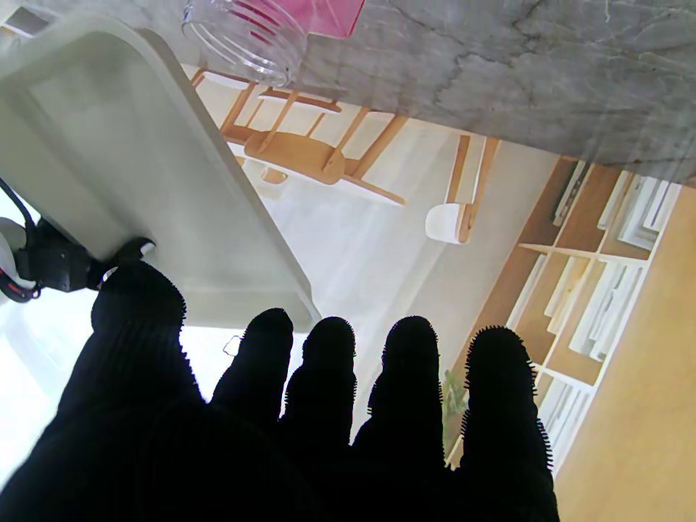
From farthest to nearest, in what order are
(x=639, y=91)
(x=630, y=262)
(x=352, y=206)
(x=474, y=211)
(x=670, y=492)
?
(x=352, y=206)
(x=474, y=211)
(x=630, y=262)
(x=670, y=492)
(x=639, y=91)

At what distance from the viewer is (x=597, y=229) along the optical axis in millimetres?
418

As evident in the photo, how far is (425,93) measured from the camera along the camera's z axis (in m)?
0.439

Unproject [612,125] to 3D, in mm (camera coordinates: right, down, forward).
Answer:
(224, -115, 361)

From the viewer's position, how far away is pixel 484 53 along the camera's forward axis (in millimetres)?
329

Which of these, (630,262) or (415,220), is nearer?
(630,262)

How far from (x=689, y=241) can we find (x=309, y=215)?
38.3 cm

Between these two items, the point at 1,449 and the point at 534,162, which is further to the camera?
the point at 1,449

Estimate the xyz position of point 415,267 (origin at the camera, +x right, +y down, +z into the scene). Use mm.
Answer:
(73, 7, 449)

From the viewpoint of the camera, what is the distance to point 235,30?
0.144m

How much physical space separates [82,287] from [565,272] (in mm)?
456

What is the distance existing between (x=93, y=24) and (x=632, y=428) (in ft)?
1.580

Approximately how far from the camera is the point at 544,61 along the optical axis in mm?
312

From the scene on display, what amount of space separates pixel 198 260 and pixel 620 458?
392 mm

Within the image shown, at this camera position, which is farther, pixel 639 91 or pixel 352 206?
pixel 352 206

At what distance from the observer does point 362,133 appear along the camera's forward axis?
53.6 cm

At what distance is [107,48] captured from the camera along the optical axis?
211mm

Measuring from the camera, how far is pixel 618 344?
0.374 m

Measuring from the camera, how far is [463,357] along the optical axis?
0.404 metres

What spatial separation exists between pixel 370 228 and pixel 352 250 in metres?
0.034

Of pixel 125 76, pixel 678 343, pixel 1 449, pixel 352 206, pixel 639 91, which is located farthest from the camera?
pixel 1 449

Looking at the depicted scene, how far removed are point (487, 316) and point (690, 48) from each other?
0.249m

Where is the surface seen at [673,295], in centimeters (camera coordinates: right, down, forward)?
(28.8, 3.1, 37.9)
